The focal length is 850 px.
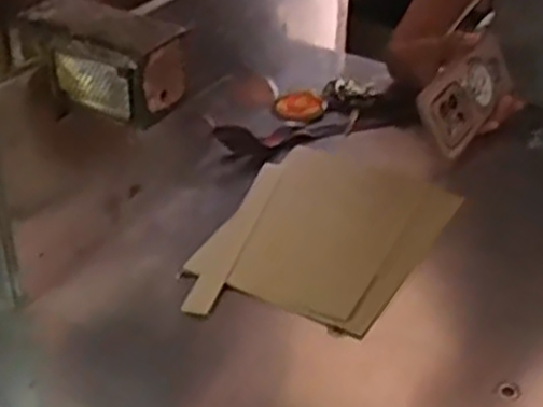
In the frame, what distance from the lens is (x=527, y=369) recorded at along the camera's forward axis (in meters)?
1.071

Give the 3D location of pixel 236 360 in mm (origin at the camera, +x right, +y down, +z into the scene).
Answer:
(-42, 203, 1126)

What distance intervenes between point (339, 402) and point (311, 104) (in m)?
0.457

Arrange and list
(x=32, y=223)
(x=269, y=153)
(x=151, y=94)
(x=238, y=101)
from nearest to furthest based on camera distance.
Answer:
(x=151, y=94)
(x=32, y=223)
(x=269, y=153)
(x=238, y=101)

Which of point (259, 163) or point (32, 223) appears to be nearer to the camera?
point (32, 223)

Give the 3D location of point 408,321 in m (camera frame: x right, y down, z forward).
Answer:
(0.178, 0.153, 1.087)

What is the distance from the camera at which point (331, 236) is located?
83.1 cm

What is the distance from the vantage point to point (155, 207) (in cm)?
75.0

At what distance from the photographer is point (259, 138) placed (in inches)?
32.89

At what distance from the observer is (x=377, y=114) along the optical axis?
0.889 meters

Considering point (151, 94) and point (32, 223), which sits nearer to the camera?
point (151, 94)

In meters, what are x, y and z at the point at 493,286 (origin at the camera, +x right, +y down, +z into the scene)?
(0.271, 0.103, 1.009)

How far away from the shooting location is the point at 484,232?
3.168ft

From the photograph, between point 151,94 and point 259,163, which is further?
point 259,163

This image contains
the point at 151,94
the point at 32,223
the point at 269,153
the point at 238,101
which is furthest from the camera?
the point at 238,101

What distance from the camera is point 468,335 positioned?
1.068 metres

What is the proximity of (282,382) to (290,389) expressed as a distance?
0.015m

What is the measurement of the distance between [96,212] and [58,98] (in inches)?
4.92

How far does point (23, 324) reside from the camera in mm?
678

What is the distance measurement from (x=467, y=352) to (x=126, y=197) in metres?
0.553

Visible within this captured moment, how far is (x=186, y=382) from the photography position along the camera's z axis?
1124mm

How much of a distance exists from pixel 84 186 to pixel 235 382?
50.9 centimetres

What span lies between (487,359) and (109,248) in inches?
22.54
